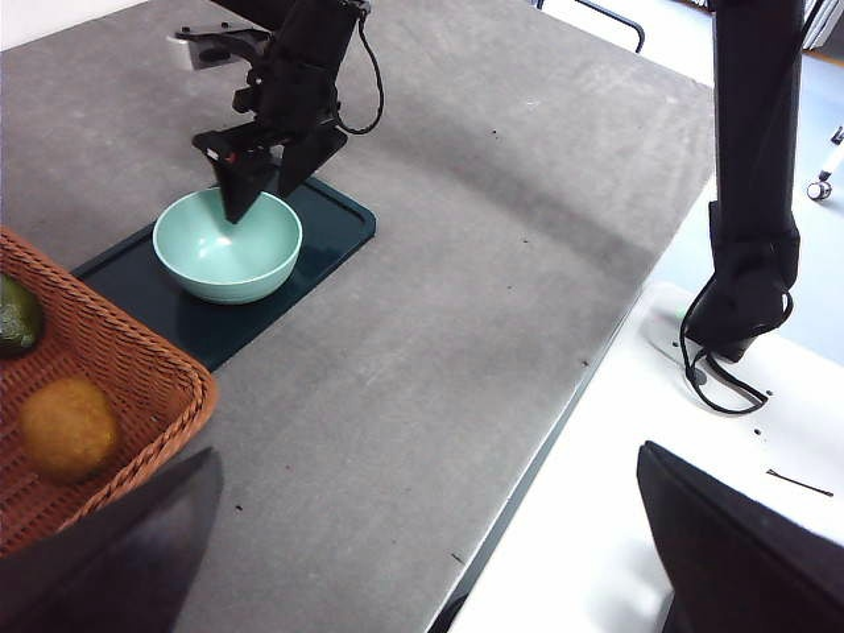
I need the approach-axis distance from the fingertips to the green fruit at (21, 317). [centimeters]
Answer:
30.8 cm from the fingertips.
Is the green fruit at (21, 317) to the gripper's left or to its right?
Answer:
Left!
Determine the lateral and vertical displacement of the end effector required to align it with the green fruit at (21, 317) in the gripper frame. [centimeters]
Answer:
Shift 30.2 cm to the left and 8.3 cm down.
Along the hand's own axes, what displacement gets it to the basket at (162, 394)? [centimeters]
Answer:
Measured from the fingertips in the gripper frame, the basket at (162, 394) lies 19.7 cm to the left, 13.6 cm down and 28.6 cm forward.
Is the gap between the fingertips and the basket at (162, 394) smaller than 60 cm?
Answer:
Yep.
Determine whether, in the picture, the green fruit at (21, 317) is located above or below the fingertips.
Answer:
In the picture, the green fruit at (21, 317) is above the fingertips.
